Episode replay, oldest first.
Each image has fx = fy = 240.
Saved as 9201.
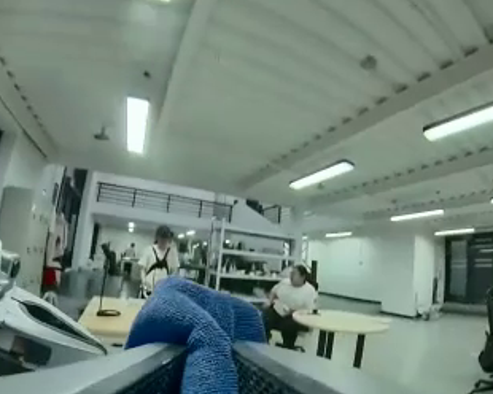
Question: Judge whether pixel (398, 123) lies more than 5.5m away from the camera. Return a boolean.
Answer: false

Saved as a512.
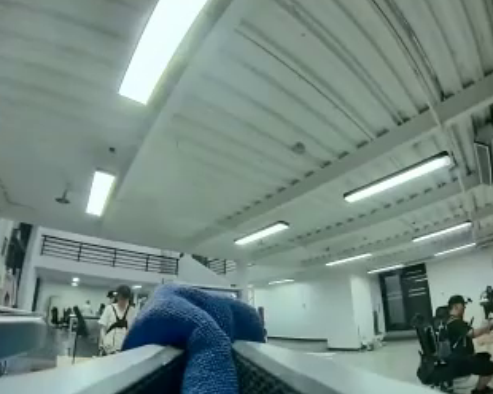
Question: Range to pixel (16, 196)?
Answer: approx. 2.8m

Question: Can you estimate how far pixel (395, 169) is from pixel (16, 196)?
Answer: approx. 5.5m

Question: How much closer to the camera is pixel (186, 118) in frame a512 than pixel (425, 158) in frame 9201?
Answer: 1.1m

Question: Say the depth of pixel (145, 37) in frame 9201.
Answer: approx. 1.6m

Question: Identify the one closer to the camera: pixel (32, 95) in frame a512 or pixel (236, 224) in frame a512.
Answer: pixel (32, 95) in frame a512

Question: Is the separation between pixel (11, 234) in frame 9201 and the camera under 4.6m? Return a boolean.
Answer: true

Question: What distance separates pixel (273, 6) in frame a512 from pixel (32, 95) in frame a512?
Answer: approx. 1.9m

